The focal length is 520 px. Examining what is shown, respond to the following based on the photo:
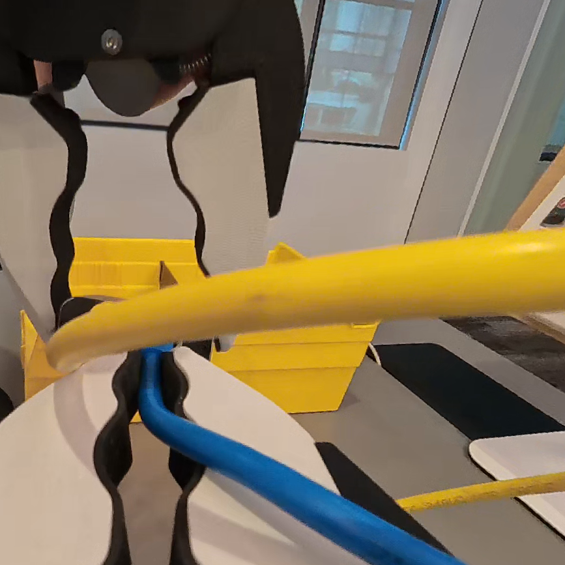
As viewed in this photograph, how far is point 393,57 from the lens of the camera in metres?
3.530

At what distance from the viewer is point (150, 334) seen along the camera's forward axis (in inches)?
2.50

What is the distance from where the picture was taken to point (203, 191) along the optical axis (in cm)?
17.0

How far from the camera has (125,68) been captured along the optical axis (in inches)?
6.76

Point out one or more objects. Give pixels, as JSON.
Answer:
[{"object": "yellow cord", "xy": [410, 278]}, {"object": "blue cord", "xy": [309, 494]}]

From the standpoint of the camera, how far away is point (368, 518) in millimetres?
70

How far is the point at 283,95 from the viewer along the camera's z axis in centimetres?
16.5

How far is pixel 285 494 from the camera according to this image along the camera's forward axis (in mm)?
73
